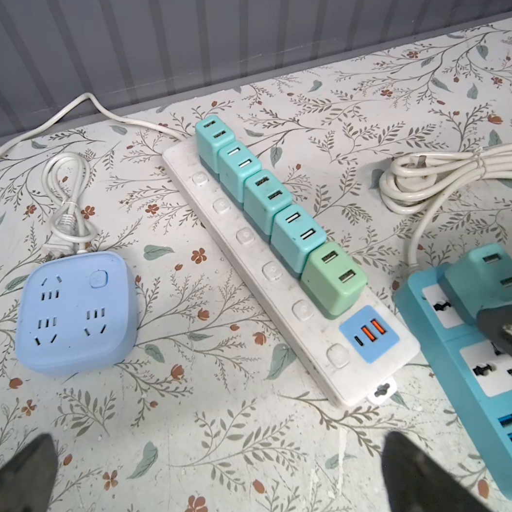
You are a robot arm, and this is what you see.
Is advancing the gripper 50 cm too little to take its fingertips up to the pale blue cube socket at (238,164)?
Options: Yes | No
No
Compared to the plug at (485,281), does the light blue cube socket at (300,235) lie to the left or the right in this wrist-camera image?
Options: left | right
left
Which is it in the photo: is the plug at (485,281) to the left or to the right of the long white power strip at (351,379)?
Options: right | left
right
